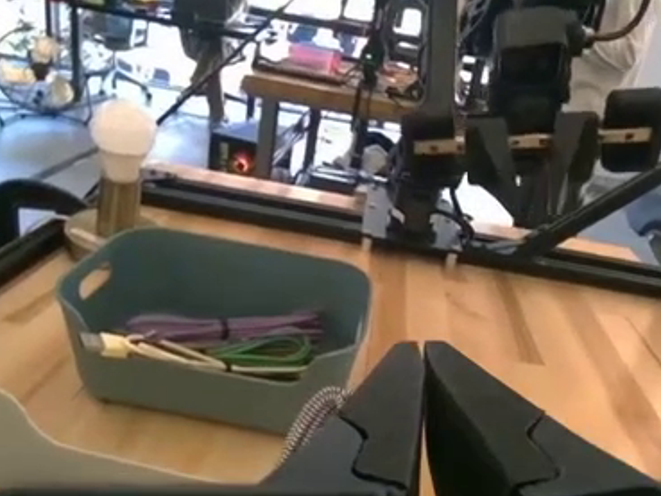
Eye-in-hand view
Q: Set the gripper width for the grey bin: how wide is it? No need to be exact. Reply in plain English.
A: It measures about 20 cm.
